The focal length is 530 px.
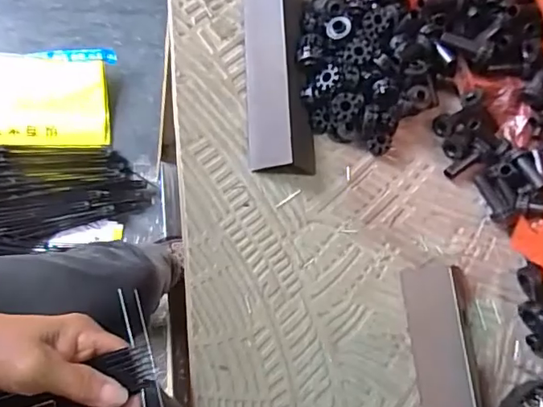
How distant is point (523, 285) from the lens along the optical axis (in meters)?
0.416

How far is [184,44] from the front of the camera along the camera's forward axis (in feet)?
1.322

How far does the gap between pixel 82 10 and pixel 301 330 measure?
1.188 m

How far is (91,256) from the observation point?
553mm

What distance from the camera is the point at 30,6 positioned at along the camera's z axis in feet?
4.090

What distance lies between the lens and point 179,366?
96.8 centimetres

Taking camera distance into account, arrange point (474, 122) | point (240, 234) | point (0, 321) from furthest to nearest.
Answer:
1. point (474, 122)
2. point (240, 234)
3. point (0, 321)

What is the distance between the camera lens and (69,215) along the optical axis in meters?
1.092

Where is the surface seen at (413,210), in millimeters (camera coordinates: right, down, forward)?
(108, 5, 419)

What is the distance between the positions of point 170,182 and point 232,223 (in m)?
0.713

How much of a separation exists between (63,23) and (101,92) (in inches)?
8.81

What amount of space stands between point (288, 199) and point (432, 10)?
0.180 meters

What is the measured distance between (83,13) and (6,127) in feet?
1.173

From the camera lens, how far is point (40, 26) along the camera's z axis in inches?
48.66

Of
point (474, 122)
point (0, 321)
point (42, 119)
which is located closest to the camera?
point (0, 321)

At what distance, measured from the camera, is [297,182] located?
15.69 inches

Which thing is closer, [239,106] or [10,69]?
[239,106]

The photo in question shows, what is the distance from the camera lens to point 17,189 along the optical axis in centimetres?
107.6

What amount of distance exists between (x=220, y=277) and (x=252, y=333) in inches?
1.75

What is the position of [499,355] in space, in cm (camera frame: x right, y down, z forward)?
(16.9, 11.3, 40.9)

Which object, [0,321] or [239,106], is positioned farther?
[239,106]

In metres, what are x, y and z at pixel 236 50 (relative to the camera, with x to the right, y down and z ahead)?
(-0.027, -0.119, 0.414)

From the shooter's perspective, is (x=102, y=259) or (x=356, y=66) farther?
(x=102, y=259)
